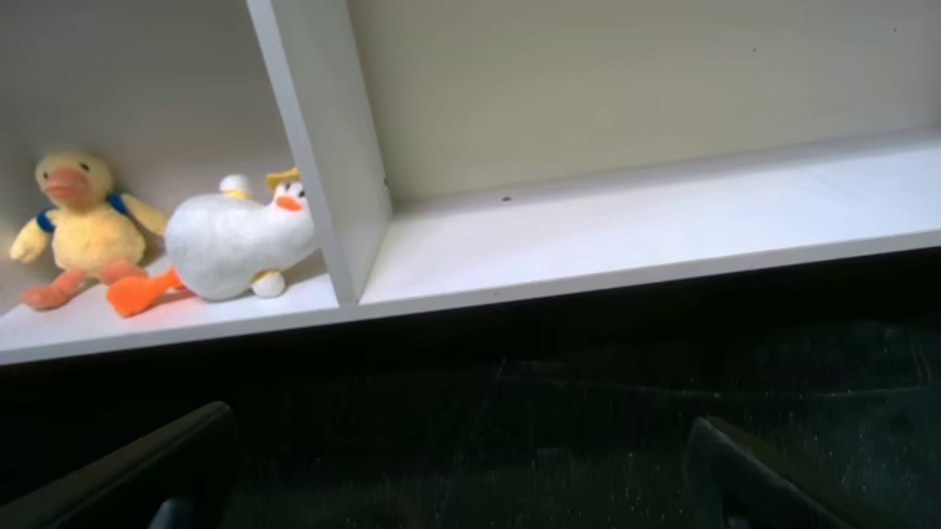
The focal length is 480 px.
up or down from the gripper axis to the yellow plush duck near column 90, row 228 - down
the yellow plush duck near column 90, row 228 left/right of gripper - left
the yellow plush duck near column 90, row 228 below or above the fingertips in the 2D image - above
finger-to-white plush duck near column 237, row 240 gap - 28.1 cm
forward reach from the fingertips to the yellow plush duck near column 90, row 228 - 28.8 cm
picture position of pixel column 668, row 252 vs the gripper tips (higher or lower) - higher
